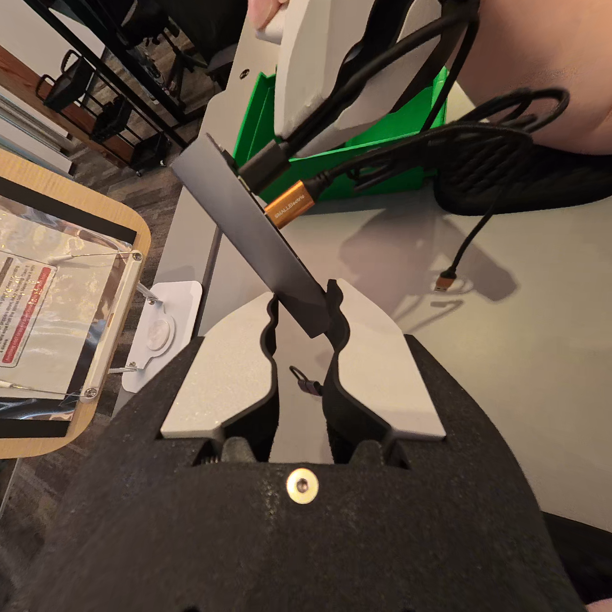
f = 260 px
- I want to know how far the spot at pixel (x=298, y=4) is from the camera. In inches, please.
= 3.4
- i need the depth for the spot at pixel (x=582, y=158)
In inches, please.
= 10.7
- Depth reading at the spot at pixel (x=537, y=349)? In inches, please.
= 10.2
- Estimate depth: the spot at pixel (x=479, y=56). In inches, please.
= 8.7
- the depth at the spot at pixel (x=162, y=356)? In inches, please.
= 19.2
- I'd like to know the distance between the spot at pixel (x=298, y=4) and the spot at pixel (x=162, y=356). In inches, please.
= 20.6
